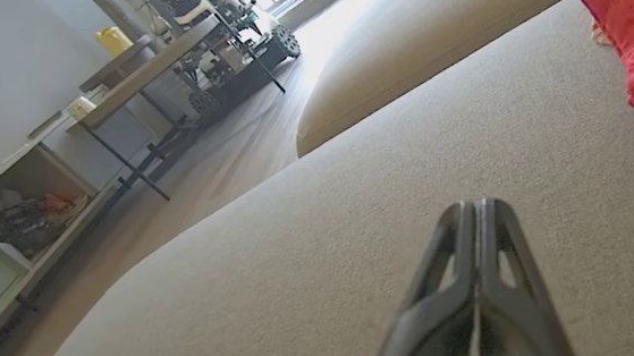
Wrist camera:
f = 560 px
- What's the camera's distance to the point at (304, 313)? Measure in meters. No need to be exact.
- Around 0.34 meters.
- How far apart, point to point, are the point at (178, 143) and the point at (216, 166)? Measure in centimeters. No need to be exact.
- Around 78 centimeters, point to point.
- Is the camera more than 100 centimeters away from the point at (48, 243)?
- Yes.
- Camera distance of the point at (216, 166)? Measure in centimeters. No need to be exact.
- It's roughly 251 centimeters from the lens.
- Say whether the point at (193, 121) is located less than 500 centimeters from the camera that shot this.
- Yes.
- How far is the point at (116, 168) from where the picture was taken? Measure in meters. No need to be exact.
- 2.87 meters or so.
